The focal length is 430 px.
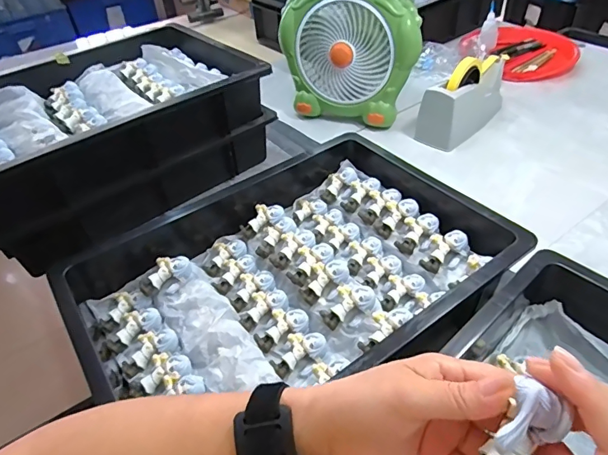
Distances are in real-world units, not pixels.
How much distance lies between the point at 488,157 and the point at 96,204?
0.63 m

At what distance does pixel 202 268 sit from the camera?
0.56 meters

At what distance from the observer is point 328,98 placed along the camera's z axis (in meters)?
0.84

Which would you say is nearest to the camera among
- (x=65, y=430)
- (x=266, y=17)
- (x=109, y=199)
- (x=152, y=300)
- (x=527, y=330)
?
(x=65, y=430)

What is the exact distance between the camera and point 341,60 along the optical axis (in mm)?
762

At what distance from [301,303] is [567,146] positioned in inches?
22.51

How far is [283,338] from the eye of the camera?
1.544ft

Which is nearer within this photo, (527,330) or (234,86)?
(527,330)

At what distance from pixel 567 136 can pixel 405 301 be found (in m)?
0.50

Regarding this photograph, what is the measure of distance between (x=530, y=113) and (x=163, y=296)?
0.74 metres

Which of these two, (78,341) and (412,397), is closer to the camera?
(412,397)

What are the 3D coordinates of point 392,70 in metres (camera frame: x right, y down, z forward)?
(0.155, -0.275, 0.750)

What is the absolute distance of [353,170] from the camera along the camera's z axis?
62.4 centimetres

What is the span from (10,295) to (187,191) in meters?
1.49

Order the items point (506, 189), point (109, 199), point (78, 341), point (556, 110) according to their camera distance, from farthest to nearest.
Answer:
point (556, 110)
point (506, 189)
point (109, 199)
point (78, 341)

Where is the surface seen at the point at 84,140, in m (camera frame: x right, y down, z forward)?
(-0.277, -0.111, 0.541)

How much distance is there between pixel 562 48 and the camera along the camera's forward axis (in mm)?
1010

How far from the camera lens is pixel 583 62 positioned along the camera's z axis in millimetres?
936

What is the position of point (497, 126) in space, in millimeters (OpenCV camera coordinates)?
(361, -190, 801)

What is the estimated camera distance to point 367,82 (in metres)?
0.79

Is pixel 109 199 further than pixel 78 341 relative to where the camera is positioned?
Yes

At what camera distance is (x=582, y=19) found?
84.96 inches

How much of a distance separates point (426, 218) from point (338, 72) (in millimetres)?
384
